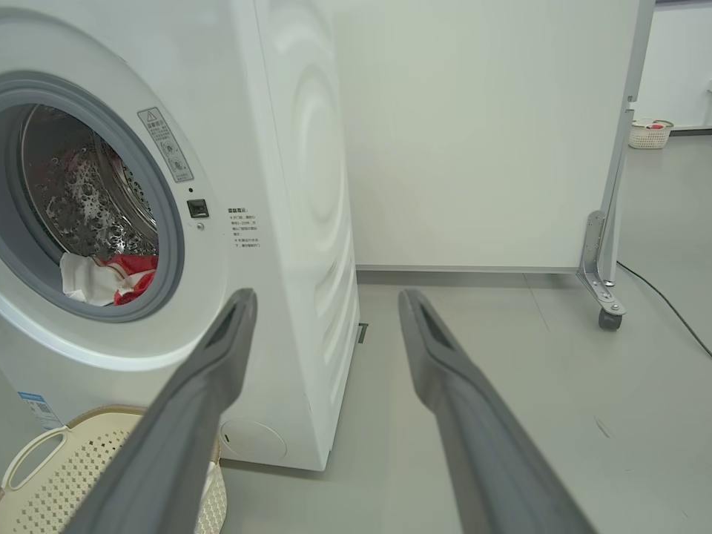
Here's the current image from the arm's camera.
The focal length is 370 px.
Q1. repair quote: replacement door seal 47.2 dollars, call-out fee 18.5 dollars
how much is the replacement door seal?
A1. 47.2 dollars

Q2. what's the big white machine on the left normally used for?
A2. it's normally used for washing clothes.

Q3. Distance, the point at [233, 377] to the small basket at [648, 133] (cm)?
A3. 331.8 centimetres

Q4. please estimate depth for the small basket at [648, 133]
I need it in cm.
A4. 263.0 centimetres

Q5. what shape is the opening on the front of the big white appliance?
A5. it's round, like a circle.

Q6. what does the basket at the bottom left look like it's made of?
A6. cream-coloured plastic

